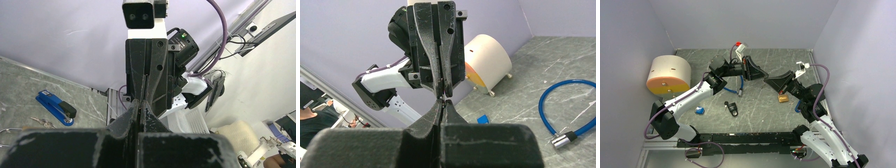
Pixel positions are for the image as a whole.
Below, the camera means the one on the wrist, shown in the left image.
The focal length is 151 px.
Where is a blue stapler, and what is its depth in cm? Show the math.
Position in the image: (56, 106)
Edges: (41, 91), (73, 120)
Size in the image = √((73 − 41)² + (120 − 91)²) = 43 px
Real size ≈ 14.7 cm
Distance = focal length × real size ÷ size in the image = 151 × 14.7 ÷ 43 = 51.6 cm
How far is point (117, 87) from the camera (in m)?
0.789
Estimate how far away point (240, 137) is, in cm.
141.9
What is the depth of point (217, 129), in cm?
161.0
